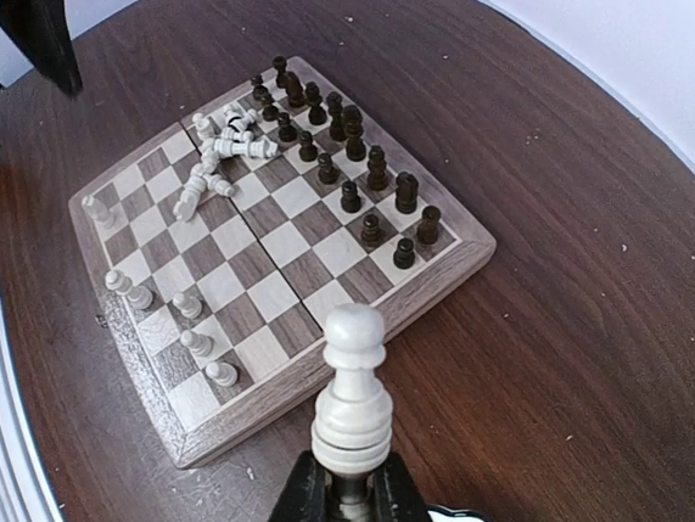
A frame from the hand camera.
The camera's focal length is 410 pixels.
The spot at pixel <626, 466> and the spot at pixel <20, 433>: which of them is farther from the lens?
The spot at pixel <20, 433>
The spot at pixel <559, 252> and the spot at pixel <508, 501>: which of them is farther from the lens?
The spot at pixel <559, 252>
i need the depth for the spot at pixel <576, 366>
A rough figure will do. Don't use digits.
Twenty-eight centimetres
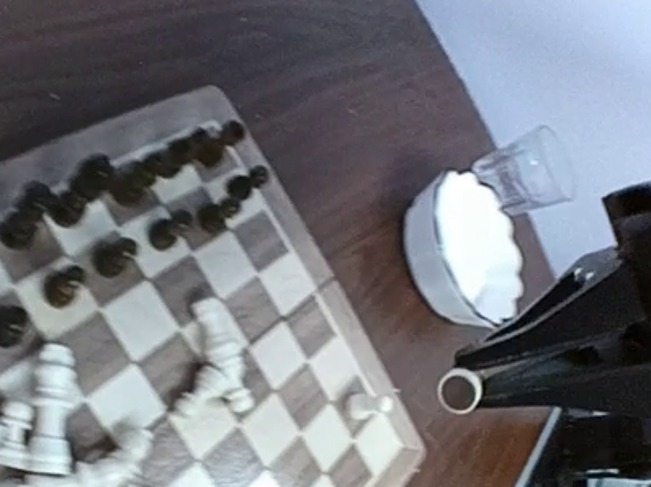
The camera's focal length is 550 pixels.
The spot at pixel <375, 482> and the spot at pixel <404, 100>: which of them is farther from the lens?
The spot at pixel <404, 100>
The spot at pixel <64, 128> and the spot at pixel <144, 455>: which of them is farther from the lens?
The spot at pixel <64, 128>
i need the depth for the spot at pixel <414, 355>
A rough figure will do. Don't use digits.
Forty-two centimetres
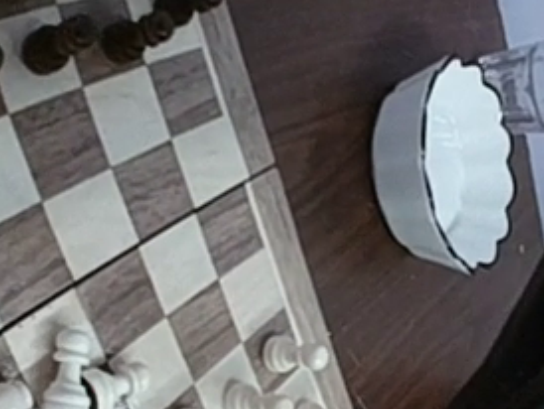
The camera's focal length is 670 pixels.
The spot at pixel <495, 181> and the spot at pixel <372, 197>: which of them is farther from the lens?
The spot at pixel <495, 181>
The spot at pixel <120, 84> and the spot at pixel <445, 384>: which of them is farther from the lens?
The spot at pixel <445, 384>
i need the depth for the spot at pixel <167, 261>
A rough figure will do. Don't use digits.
Twenty-five centimetres
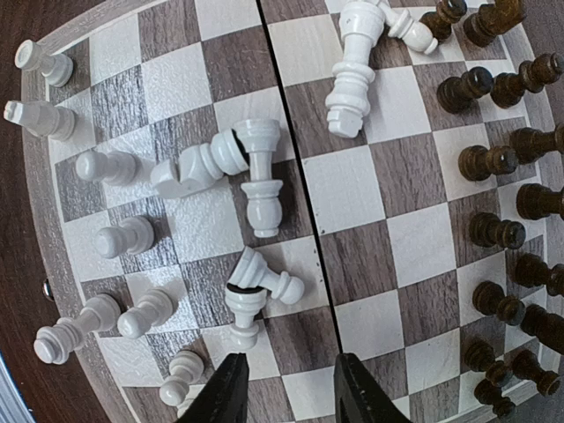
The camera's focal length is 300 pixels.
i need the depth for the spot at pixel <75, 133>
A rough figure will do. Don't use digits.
Twelve centimetres
